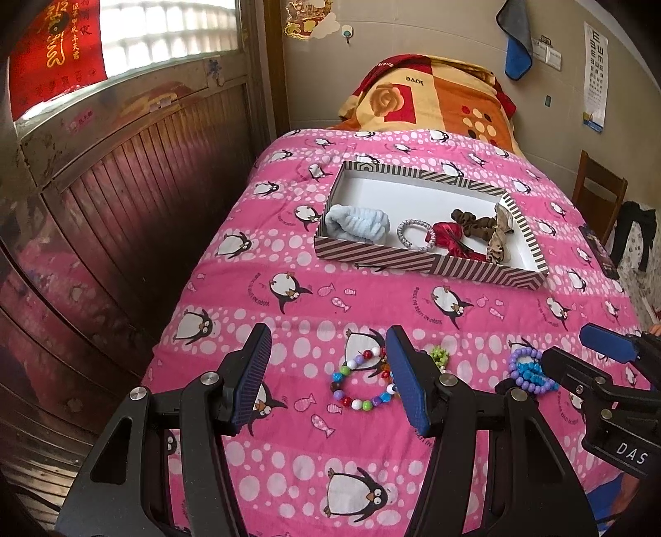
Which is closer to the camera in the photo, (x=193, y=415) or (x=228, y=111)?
(x=193, y=415)

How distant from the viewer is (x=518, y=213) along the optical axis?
34.6 centimetres

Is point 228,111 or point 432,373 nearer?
point 432,373

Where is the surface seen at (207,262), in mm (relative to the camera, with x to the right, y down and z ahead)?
(-165, -11, 323)

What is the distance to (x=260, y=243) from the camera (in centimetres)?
34.2

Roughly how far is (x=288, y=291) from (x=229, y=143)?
0.498 m

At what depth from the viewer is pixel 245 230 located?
35.7 cm

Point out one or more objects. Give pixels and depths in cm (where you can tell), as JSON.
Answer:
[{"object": "silver bracelet", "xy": [416, 234]}, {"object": "multicolour bead bracelet", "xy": [366, 404]}, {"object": "wood-panelled wall", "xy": [124, 198], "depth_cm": 27.8}, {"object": "striped box", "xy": [374, 257], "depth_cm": 29.9}, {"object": "purple-and-blue bead bracelet", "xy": [529, 371]}, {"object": "pale blue headband", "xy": [357, 222], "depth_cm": 31.7}]

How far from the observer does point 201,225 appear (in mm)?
516

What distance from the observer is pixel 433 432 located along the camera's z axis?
2.39 inches

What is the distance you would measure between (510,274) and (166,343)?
0.429 meters

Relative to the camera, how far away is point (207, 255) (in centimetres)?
33.3

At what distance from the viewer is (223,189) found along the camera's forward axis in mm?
593

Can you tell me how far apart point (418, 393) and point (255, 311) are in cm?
22.6

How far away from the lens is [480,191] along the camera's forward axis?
1.352ft

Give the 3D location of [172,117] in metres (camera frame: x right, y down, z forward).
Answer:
(-0.281, -0.277, 0.336)

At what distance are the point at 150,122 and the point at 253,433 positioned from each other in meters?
0.452

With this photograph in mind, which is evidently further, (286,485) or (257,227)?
(257,227)
